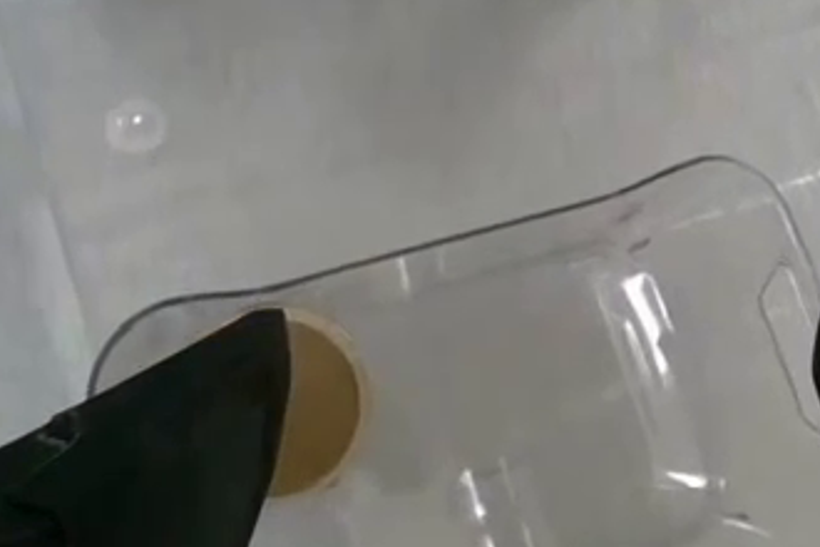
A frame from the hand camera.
How far in front of the tool tip does the tan-lidded jar sit along the approach axis, ignoring sideways offset? Give it in inches. Digits only.
Answer:
4.6
The tan-lidded jar left of the gripper? Reply YES or NO.
Answer:
YES
In the robot's wrist image, does the tool tip move up or down to aim at the tan-lidded jar?
Answer:
down
